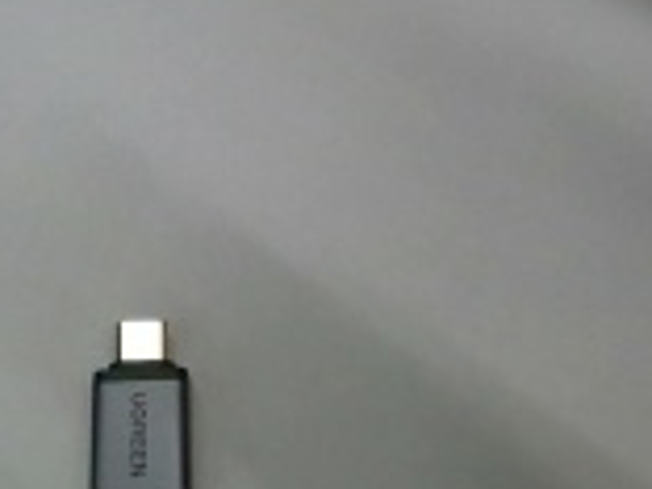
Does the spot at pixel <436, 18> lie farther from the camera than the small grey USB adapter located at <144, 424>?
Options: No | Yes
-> Yes
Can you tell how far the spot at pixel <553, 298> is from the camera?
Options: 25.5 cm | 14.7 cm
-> 14.7 cm
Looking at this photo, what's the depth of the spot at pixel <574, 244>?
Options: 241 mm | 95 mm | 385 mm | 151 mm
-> 151 mm
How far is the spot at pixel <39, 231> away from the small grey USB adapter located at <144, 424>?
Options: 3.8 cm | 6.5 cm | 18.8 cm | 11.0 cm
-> 3.8 cm
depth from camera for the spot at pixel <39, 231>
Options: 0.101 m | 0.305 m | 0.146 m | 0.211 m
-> 0.146 m
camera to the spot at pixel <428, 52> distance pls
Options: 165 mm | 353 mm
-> 165 mm
